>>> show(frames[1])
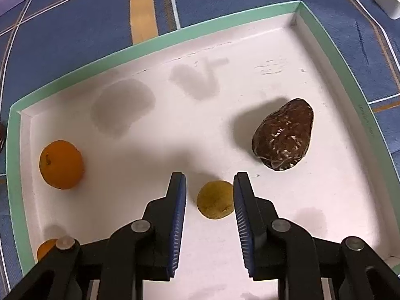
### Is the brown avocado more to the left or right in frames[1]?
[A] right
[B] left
[A] right

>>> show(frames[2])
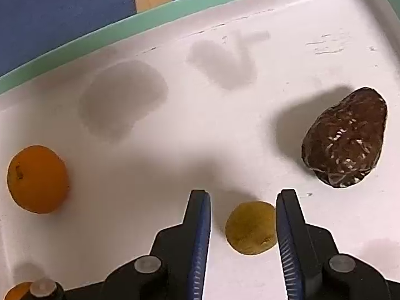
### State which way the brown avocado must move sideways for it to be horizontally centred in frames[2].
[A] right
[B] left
[B] left

